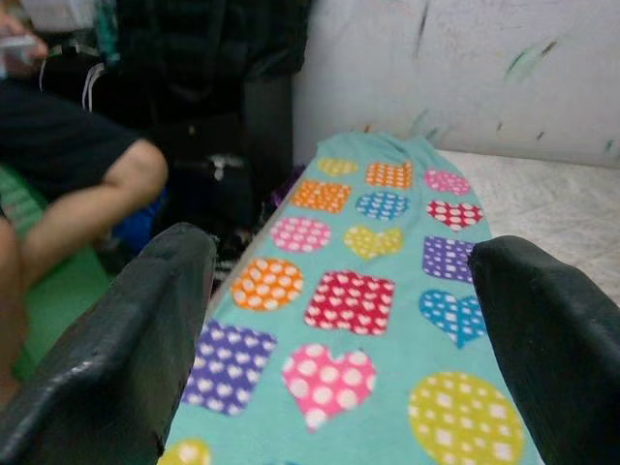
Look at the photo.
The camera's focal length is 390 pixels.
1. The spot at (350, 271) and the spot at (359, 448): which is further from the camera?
The spot at (350, 271) lies farther out.
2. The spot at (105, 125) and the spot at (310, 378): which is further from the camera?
The spot at (105, 125) lies farther out.
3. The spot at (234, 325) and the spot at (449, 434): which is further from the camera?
The spot at (234, 325) lies farther out.
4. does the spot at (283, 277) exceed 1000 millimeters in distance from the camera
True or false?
false
